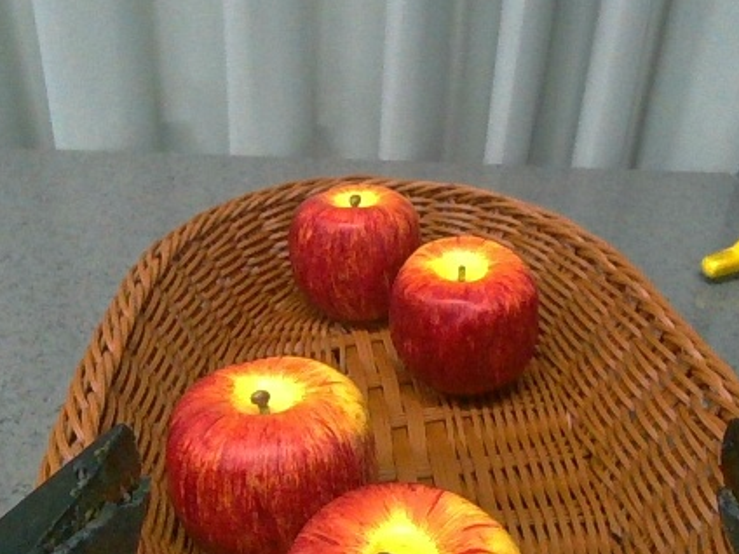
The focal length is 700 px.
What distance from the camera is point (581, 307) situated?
34.4 cm

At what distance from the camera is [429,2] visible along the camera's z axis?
607 millimetres

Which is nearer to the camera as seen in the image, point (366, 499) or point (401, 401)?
point (366, 499)

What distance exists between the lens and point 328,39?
0.646 metres

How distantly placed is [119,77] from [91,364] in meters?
0.454

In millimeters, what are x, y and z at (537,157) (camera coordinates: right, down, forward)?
(166, -118, 693)

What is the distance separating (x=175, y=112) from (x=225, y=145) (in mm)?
61

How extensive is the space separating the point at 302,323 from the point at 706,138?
474mm

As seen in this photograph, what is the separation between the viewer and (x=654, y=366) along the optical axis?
0.289 m

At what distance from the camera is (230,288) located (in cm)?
37.9

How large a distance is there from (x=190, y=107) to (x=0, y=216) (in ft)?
0.727

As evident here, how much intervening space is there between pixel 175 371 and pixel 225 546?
0.110m

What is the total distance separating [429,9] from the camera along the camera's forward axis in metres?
0.611

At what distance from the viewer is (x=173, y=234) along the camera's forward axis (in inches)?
14.08

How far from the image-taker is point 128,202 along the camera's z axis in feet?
1.830

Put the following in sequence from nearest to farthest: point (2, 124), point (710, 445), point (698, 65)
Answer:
point (710, 445) → point (698, 65) → point (2, 124)

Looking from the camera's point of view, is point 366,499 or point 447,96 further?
point 447,96

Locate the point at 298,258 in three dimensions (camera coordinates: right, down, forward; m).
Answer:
(-0.037, -0.009, 0.359)

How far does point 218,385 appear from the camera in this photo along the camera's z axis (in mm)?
233

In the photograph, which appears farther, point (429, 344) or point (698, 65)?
point (698, 65)

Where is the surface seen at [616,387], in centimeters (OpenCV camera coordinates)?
(10.7, 4.8, 30.4)

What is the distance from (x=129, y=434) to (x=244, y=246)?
0.299 m

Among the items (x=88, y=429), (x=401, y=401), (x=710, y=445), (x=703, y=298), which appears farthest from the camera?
(x=703, y=298)
